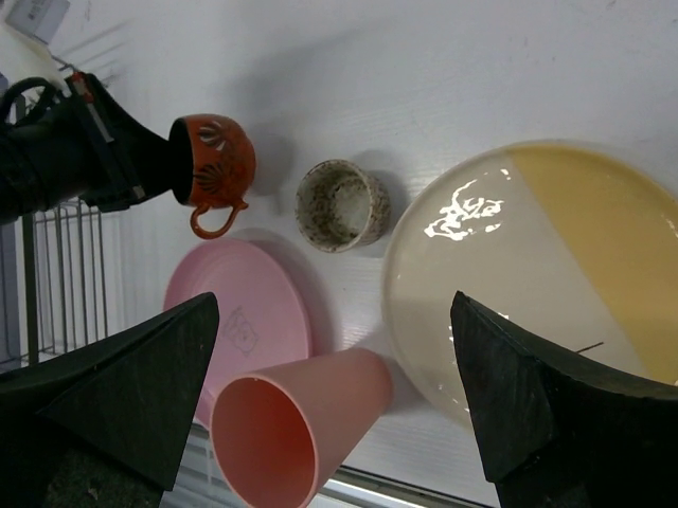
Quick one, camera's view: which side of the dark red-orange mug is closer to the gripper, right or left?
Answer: Right
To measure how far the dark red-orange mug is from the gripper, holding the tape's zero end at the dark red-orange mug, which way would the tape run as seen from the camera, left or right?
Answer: Right
